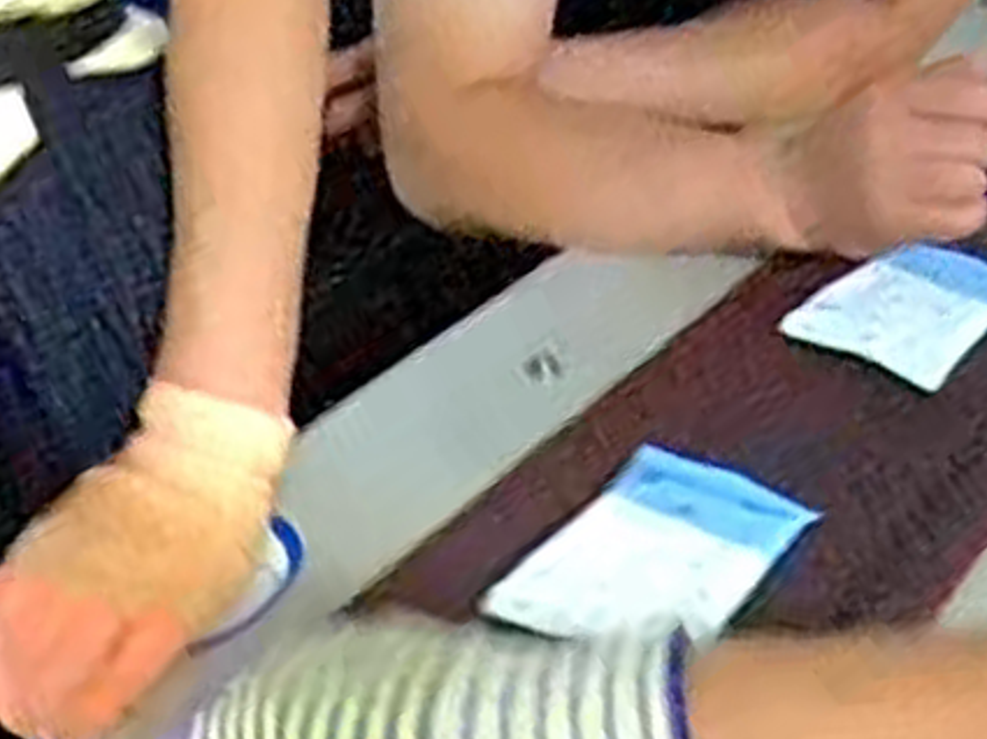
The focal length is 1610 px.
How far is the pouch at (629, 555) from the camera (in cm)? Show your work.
Opposite edges: (480, 616), (818, 519)
Actual size ≈ 14.5 cm
Apparent size = √((818 − 480)² + (616 − 519)²) = 352 px
Distance = focal length × actual size ÷ apparent size = 1610 × 14.5 ÷ 352 = 66.3 cm
